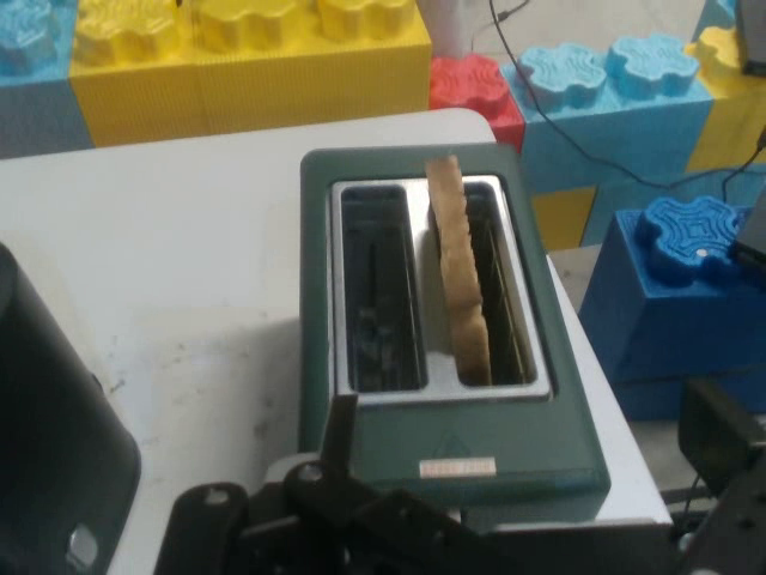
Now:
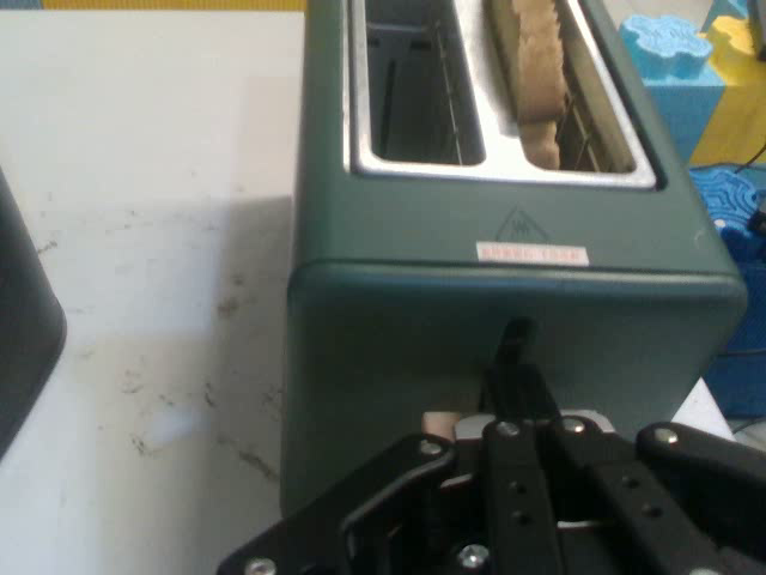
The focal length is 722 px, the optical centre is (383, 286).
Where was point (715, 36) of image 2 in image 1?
[702, 50]
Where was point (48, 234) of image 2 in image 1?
[117, 374]
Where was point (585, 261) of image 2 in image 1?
[493, 470]
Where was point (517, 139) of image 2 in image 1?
[452, 358]
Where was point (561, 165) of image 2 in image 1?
[498, 343]
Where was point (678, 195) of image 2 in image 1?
[566, 400]
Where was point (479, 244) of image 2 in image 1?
[421, 463]
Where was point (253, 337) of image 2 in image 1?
[283, 453]
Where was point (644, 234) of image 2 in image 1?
[537, 440]
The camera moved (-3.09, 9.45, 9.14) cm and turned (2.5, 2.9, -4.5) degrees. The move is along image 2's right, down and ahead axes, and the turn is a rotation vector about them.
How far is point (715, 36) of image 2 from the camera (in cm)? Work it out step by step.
In image 1: (702, 50)
Lens distortion: small
Corrected for the turn = (702, 50) rotated by (-2.5, -2.9, 4.5) degrees = (671, 112)
Parallax in y = 112 - 36 = 76 px
Pixels from centre = 112 - 286 = -174 px
Depth = (focal length * move down - pixels from centre * move ahead) / parallax = (722 * 9.45 - (-174) * 9.14) / 76 = (6822.9 - (-1590.36)) / 76 = 8413.26 / 76 = 110.7 cm
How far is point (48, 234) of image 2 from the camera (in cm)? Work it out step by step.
In image 1: (117, 374)
Lens distortion: small
Corrected for the turn = (117, 374) rotated by (-2.5, -2.9, 4.5) degrees = (65, 385)
Parallax in y = 385 - 234 = 151 px
Pixels from centre = 385 - 286 = 99 px
Depth = (focal length * move down - pixels from centre * move ahead) / parallax = (722 * 9.45 - 99 * 9.14) / 151 = (6822.9 - 904.86) / 151 = 5918.04 / 151 = 39.2 cm
